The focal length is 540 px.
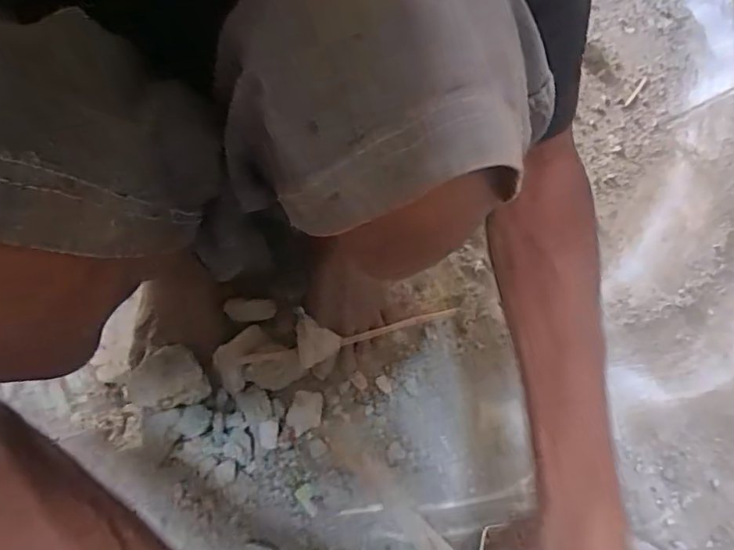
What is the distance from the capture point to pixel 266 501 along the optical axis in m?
0.495

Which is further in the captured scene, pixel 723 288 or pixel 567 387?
pixel 723 288

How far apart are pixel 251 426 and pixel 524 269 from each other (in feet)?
1.009

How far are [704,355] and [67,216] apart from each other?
0.652 meters

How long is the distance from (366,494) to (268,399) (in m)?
0.131

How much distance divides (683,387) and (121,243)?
60.5 centimetres

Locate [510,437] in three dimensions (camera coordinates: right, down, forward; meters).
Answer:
(0.147, 0.165, 0.548)

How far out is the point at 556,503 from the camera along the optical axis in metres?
0.285

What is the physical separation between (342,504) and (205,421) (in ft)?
0.496

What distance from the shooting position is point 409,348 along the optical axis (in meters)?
0.583

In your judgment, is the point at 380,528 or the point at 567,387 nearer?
the point at 567,387

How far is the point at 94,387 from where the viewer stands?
554 mm

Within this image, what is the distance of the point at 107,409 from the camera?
53.8 centimetres

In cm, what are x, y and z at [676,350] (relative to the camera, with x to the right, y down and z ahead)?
(35.0, 8.5, 60.5)

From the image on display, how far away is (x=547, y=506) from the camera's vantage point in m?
0.288

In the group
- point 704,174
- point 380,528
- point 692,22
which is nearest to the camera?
point 380,528

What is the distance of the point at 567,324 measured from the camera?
0.322 m

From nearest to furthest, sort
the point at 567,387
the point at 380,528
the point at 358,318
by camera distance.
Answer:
1. the point at 567,387
2. the point at 380,528
3. the point at 358,318

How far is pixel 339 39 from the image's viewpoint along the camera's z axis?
153mm

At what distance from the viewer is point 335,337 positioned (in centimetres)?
54.1

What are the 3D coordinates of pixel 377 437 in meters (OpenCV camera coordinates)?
(0.011, 0.163, 0.541)

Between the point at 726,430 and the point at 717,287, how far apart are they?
171mm
